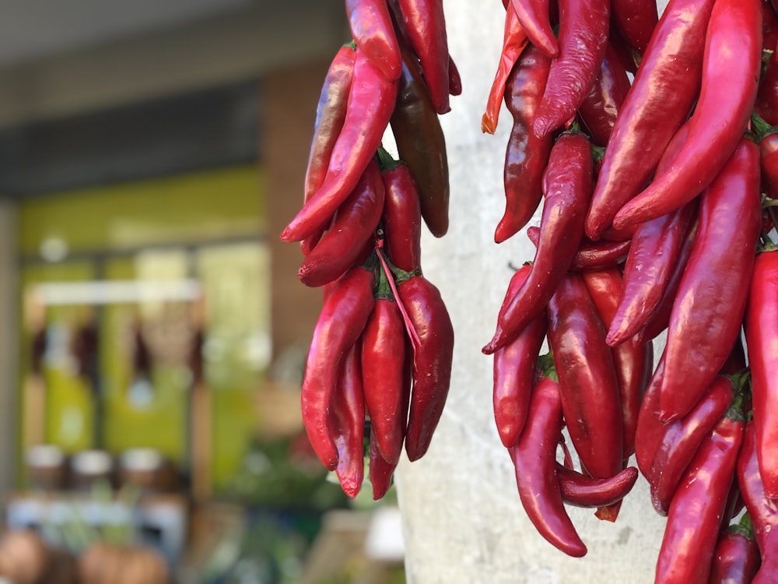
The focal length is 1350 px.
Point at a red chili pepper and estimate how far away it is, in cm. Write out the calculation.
Position in the image: (713, 283)
Endpoints: (674, 418), (751, 142)
Size in the image = sqrt((751 - 674)^2 + (418 - 142)^2) = 287 px
True size ≈ 12.3 cm
Depth = focal length * true size / size in the image = 1350 * 12.3 / 287 = 57.9 cm
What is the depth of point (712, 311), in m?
0.577
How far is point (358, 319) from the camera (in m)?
0.682
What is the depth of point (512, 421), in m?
0.657
